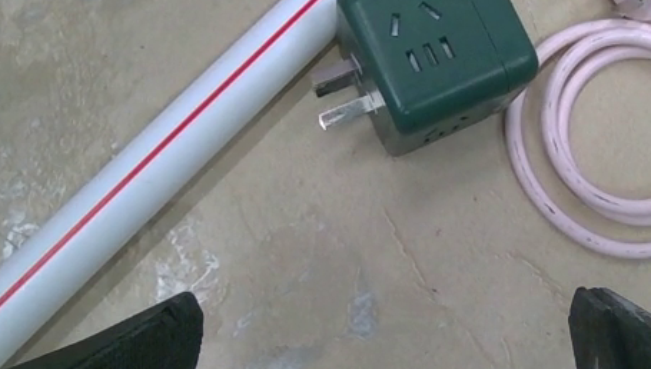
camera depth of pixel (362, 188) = 26.0 cm.
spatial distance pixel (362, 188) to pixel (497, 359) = 9.2 cm.
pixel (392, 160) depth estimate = 26.2 cm.
